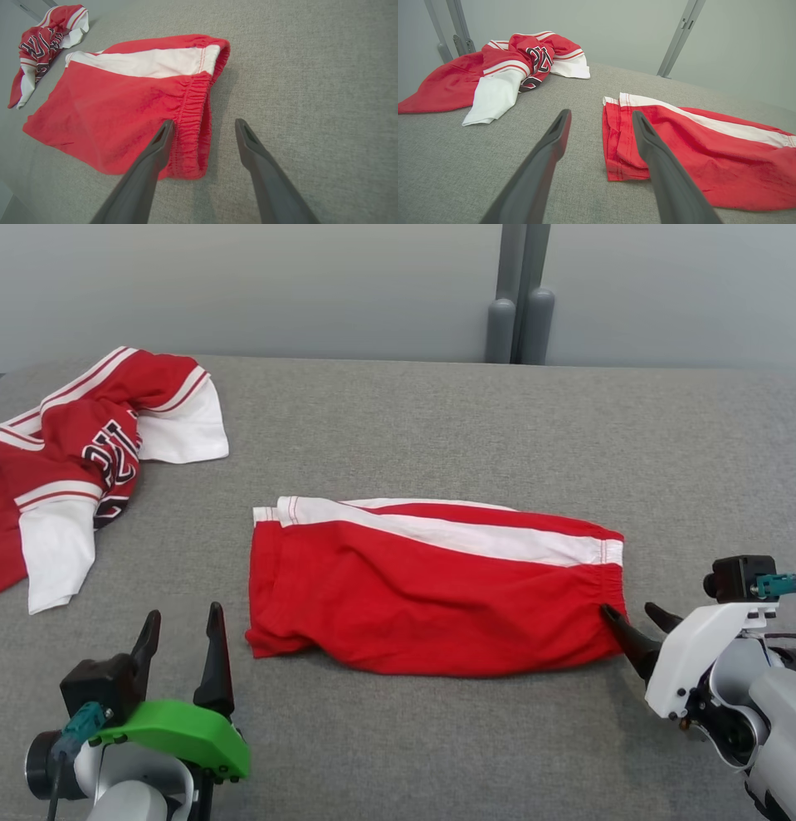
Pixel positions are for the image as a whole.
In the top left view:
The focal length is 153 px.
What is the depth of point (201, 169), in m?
0.114
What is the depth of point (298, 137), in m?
0.108
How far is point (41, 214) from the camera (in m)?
0.197
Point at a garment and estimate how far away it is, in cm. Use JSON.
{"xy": [124, 106], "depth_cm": 14.7}
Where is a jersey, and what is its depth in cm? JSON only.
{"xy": [40, 40], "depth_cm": 32.8}
